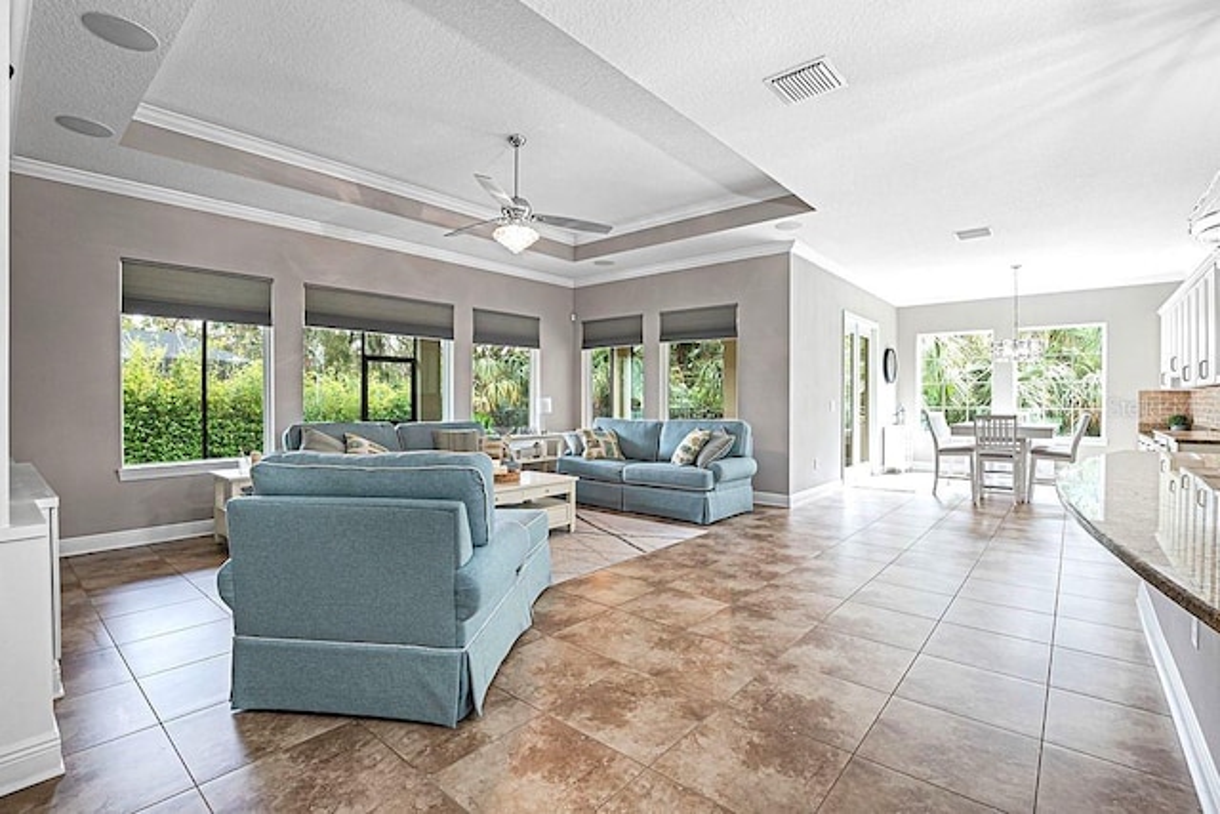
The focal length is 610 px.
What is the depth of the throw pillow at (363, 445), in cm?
519.1
